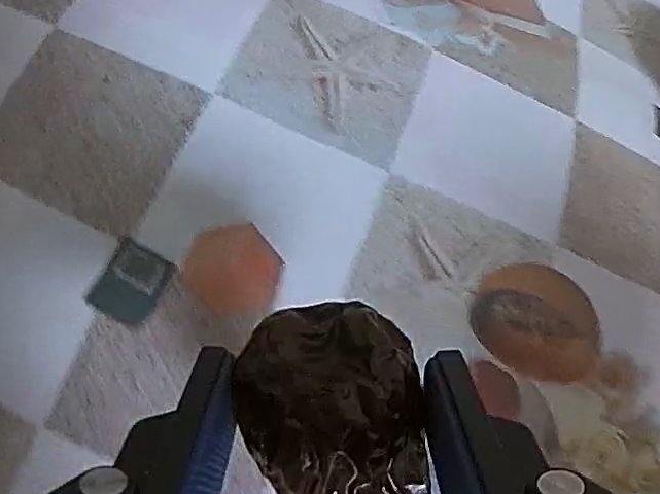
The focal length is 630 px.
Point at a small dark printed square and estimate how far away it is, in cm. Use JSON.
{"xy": [132, 284], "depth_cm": 18.6}
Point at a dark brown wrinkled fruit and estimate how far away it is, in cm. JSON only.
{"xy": [325, 386], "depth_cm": 10.7}
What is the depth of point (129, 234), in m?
0.19
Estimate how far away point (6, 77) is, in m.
0.20
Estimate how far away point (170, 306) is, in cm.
18.6
